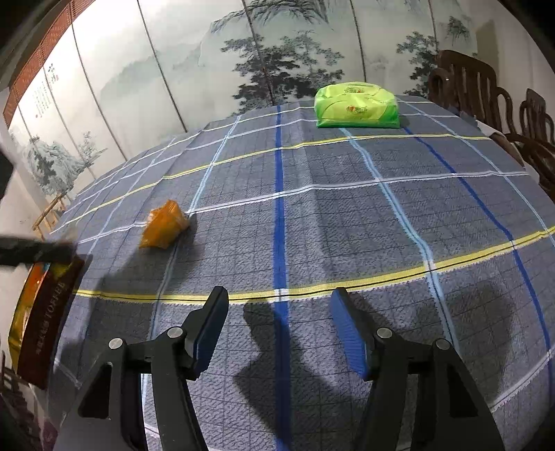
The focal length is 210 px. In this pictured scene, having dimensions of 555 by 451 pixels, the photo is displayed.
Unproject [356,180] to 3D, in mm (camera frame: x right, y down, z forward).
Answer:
(79, -56, 203)

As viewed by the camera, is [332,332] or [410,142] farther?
[410,142]

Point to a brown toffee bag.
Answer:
(41, 319)

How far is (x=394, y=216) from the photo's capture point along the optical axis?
0.160 metres

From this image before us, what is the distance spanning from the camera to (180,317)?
0.464 feet

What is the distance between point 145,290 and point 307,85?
3.473 feet

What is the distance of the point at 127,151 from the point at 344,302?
4.876 ft

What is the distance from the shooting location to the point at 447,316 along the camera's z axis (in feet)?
0.314

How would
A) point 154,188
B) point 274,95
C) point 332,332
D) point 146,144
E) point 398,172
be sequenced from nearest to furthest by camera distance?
1. point 332,332
2. point 398,172
3. point 154,188
4. point 274,95
5. point 146,144

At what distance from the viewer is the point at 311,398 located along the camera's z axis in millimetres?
89

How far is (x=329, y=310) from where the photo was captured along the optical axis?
0.123 meters

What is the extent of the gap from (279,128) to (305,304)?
0.326 m

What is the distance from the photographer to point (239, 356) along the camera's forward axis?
0.376 feet

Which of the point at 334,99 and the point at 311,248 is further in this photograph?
the point at 334,99

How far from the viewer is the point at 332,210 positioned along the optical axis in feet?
0.593

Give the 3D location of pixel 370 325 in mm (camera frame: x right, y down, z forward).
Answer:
(41, 40, 82)

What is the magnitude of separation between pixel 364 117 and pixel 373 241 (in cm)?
23.1

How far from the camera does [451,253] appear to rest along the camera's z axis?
0.122 metres
